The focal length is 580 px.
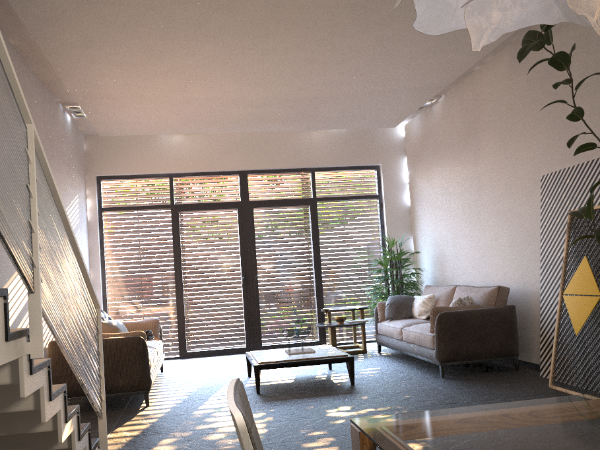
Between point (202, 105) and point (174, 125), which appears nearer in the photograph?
point (202, 105)

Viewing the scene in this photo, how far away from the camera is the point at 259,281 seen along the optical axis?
9.35 metres

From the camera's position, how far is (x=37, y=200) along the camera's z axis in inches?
100.0

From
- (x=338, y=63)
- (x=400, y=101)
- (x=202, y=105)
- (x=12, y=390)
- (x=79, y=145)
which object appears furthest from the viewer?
(x=79, y=145)

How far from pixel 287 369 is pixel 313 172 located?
357 centimetres

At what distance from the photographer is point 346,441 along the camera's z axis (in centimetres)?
399

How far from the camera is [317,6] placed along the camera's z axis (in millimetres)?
5023

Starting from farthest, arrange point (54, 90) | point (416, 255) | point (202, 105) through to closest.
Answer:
point (416, 255), point (202, 105), point (54, 90)

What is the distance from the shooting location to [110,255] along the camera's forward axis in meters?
9.00

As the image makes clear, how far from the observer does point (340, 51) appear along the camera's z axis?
606 centimetres

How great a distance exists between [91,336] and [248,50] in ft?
11.2

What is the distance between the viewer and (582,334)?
16.5 ft

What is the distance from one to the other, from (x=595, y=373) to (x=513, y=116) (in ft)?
9.77

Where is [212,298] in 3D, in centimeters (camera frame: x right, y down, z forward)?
(-138, 117, 920)

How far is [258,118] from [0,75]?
6248 millimetres

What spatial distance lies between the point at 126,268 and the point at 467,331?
17.5 feet

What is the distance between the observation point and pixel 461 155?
7828 millimetres

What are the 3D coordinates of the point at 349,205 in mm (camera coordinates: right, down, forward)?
(818, -320, 9726)

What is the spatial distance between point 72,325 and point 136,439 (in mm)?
1739

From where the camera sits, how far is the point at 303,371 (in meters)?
7.04

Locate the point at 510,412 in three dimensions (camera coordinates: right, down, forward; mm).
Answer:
(630, 561, 1746)

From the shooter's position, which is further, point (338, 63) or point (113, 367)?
point (338, 63)

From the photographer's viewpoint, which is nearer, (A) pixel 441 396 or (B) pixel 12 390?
(B) pixel 12 390
